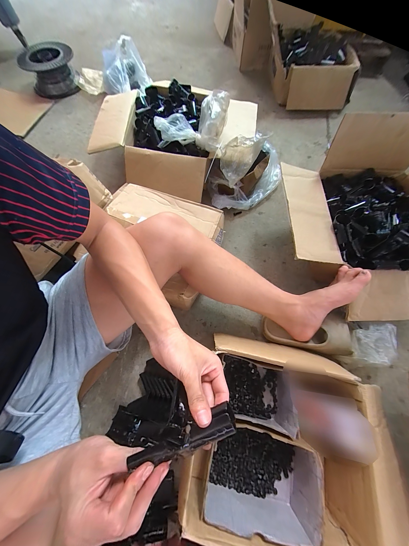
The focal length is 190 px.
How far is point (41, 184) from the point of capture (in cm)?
20.5

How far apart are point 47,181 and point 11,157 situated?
37 mm

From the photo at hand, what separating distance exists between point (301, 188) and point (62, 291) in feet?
2.10

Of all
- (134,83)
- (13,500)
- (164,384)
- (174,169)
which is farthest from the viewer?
(134,83)

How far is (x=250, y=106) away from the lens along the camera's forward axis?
2.153 ft

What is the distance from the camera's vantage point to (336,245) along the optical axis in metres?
0.47

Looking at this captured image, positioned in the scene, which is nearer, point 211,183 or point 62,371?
point 62,371

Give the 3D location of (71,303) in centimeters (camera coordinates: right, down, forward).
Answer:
(-26.8, 6.1, 37.5)

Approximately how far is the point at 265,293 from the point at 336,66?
1028 millimetres

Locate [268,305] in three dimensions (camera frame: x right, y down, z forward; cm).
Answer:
(15.4, 7.9, 44.8)

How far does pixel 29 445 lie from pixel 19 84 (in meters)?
1.74

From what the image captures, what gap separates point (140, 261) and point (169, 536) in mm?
560

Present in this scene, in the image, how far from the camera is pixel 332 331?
0.46 metres

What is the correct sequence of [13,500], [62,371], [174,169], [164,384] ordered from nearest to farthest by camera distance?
[13,500]
[62,371]
[164,384]
[174,169]

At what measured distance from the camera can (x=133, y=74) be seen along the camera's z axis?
0.90m

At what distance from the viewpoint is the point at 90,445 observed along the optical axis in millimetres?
231

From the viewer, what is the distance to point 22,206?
0.658 ft

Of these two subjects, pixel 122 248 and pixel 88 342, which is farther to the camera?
pixel 88 342

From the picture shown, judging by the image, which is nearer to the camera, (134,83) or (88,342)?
(88,342)

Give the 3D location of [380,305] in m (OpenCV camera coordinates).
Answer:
(0.449, 0.084, 0.475)

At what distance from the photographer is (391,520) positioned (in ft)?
1.03

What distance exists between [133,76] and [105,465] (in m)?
1.37

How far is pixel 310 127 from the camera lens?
2.650 feet
